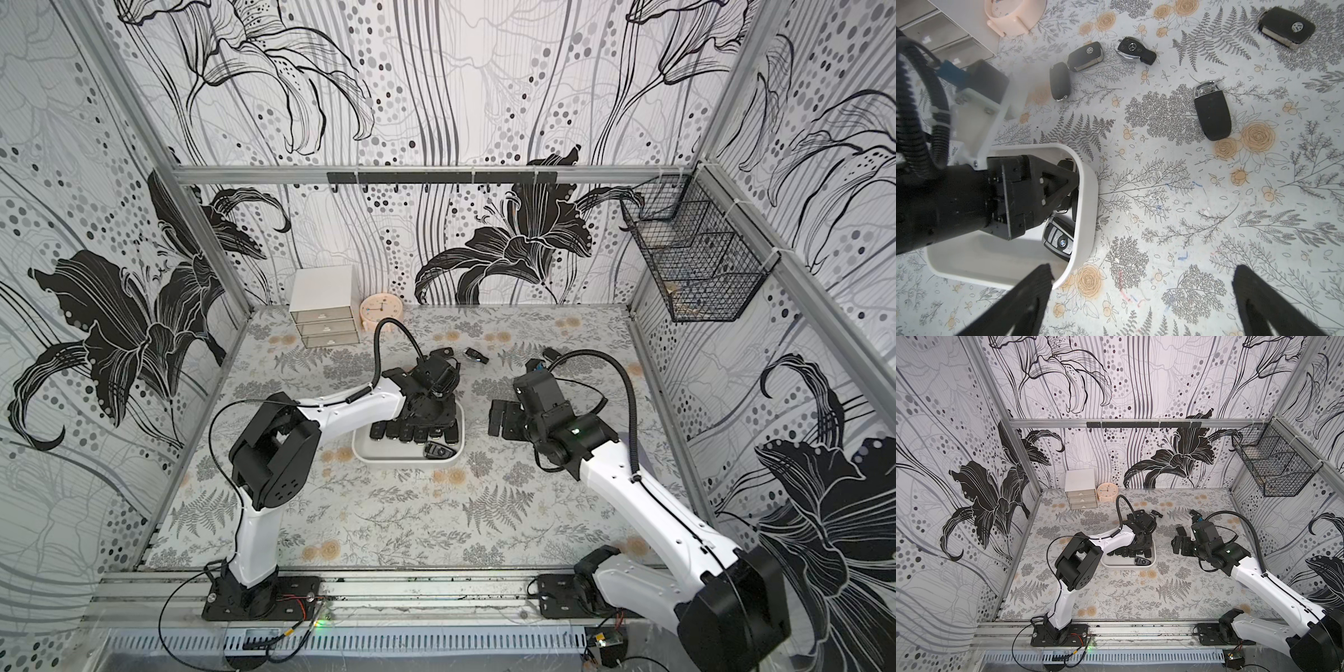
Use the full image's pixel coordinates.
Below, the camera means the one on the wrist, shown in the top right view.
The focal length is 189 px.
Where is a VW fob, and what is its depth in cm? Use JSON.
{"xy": [1287, 26], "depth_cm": 24.9}
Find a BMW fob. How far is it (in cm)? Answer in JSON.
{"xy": [1059, 240], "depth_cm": 26.2}
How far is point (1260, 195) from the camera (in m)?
0.230
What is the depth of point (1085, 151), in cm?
30.8
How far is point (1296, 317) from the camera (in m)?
0.063
